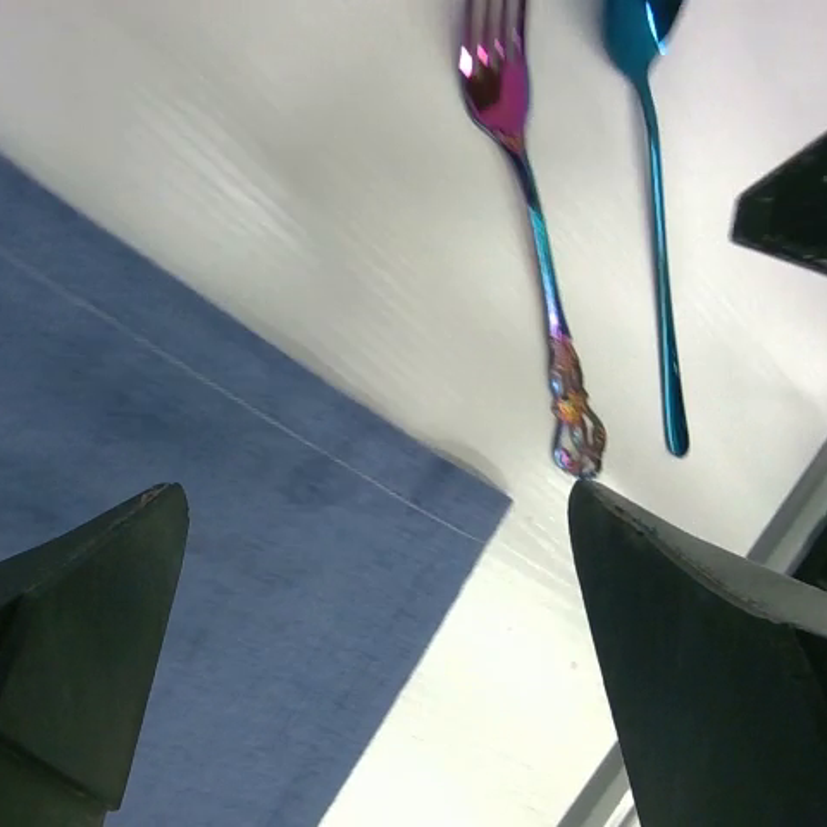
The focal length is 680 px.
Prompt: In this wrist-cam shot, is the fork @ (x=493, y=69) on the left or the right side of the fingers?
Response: right

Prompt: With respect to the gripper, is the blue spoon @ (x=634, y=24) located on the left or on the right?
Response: right

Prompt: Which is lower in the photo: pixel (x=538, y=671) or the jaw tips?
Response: pixel (x=538, y=671)

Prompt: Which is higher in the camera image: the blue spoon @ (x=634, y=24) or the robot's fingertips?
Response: the blue spoon @ (x=634, y=24)

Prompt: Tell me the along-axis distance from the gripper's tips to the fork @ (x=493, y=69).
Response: about 5.7 in

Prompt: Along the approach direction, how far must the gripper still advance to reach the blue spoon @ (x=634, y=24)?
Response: about 6.5 in

